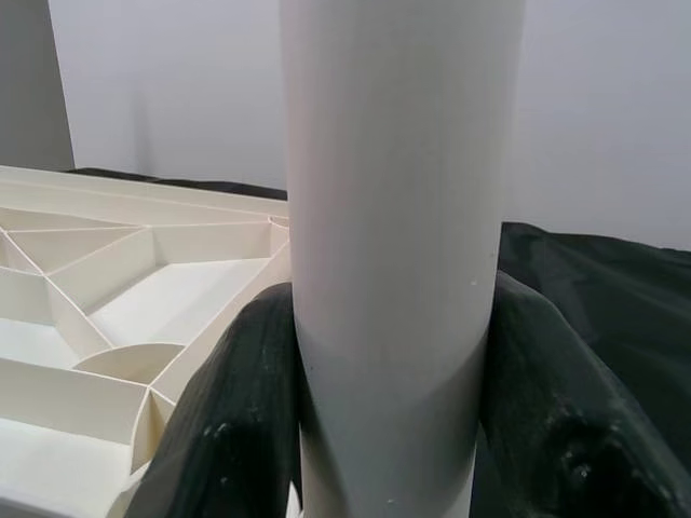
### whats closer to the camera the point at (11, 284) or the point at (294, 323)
the point at (294, 323)

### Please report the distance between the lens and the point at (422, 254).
6.1 cm

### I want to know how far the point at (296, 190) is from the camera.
6.7 cm

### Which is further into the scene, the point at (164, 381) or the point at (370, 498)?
the point at (164, 381)

